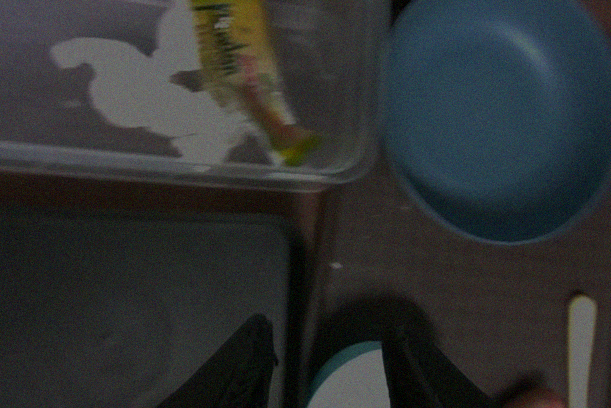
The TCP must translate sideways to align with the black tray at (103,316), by fifteen centimetres to the left.
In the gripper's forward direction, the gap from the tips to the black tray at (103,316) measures thirteen centimetres.
